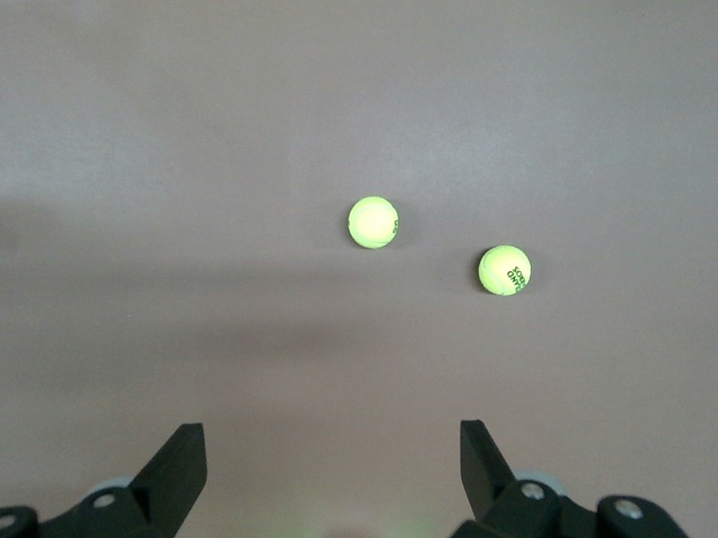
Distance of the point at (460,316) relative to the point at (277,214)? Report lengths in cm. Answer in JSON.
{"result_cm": 30.4}
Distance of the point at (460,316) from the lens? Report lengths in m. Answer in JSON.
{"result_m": 0.635}
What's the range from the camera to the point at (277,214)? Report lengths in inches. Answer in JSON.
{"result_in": 24.5}
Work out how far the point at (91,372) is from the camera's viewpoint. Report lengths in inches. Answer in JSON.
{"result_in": 26.5}
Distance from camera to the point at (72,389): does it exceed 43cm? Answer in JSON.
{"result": true}
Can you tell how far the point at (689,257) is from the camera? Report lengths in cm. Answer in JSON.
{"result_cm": 60.8}
